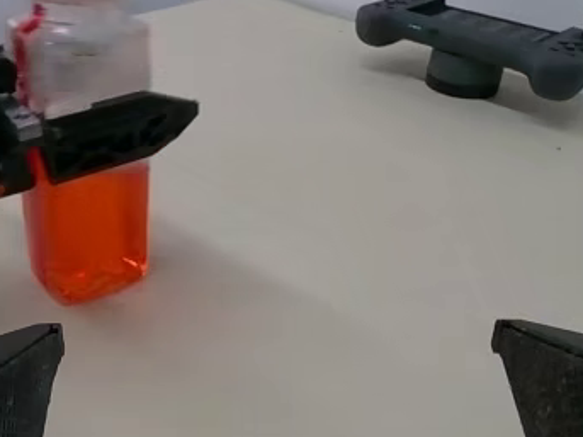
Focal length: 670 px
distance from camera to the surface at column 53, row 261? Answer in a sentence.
The estimated depth of the surface at column 53, row 261 from the camera is 12.4 inches.

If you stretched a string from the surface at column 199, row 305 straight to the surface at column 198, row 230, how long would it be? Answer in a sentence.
distance from the surface at column 199, row 305 to the surface at column 198, row 230 is roughly 2.8 inches

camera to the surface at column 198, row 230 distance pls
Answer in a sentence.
The distance between the lens and the surface at column 198, row 230 is 15.6 inches.

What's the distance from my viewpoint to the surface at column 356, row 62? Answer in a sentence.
The range from the camera to the surface at column 356, row 62 is 27.0 inches.

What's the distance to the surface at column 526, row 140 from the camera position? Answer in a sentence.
Measured from the camera, the surface at column 526, row 140 is 21.6 inches away.

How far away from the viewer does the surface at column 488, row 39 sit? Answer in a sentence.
The distance between the lens and the surface at column 488, row 39 is 23.0 inches.

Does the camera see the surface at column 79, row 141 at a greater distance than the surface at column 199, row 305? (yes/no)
No.

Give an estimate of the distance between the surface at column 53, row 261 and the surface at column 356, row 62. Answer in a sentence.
The real-world distance between the surface at column 53, row 261 and the surface at column 356, row 62 is approximately 17.5 inches.

